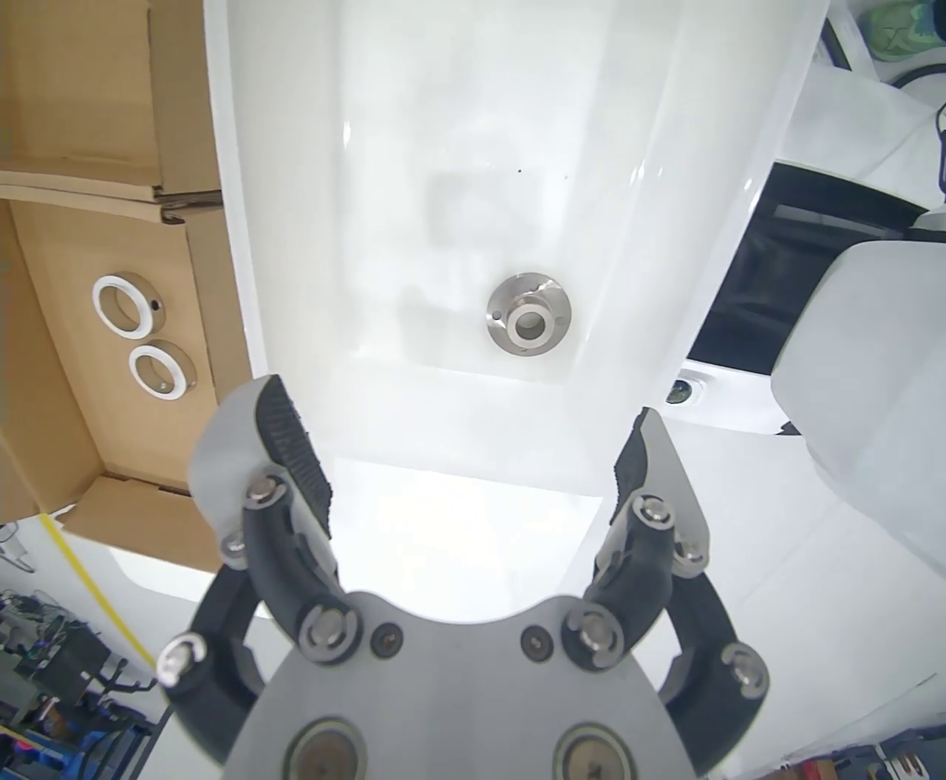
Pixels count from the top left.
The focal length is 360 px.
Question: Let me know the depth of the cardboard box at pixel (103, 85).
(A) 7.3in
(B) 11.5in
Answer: (A)

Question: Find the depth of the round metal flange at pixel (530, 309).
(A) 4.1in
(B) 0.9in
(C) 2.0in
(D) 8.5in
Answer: (D)

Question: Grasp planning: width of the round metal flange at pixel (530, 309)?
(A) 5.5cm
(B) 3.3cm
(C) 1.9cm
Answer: (A)

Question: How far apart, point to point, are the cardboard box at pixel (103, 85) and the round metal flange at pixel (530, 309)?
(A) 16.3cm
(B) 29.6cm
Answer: (B)

